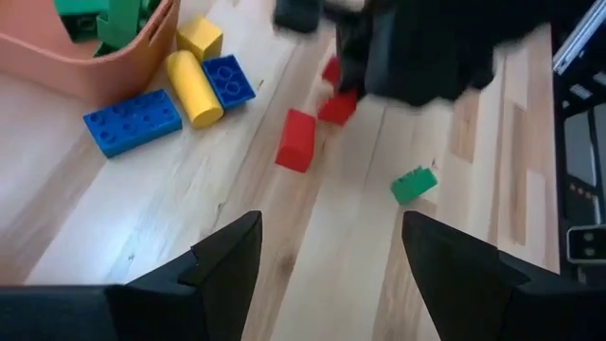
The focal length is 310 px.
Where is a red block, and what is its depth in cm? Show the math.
Position in the image: (295, 150)
Edge pixels: (281, 136), (313, 144)
Apparent size = √((313 - 281)² + (144 - 136)²) = 33 px
True size ≈ 3.1 cm
Depth = focal length · true size / apparent size = 310 · 3.1 / 33 = 29.1 cm
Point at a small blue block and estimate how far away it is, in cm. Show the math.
Position in the image: (142, 118)
Edge pixels: (124, 101), (142, 143)
Apparent size = √((142 - 124)² + (143 - 101)²) = 46 px
True size ≈ 3.5 cm
Depth = focal length · true size / apparent size = 310 · 3.5 / 46 = 23.6 cm
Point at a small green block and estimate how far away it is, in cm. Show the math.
Position in the image: (418, 180)
Edge pixels: (395, 195), (431, 173)
Apparent size = √((431 - 395)² + (195 - 173)²) = 42 px
True size ≈ 4.2 cm
Depth = focal length · true size / apparent size = 310 · 4.2 / 42 = 31.0 cm
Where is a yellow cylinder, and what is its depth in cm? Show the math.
Position in the image: (192, 86)
Edge pixels: (176, 51), (210, 124)
Apparent size = √((210 - 176)² + (124 - 51)²) = 81 px
True size ≈ 6.7 cm
Depth = focal length · true size / apparent size = 310 · 6.7 / 81 = 25.6 cm
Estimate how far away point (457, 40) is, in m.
0.141
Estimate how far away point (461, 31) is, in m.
0.136
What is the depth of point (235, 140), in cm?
28.5
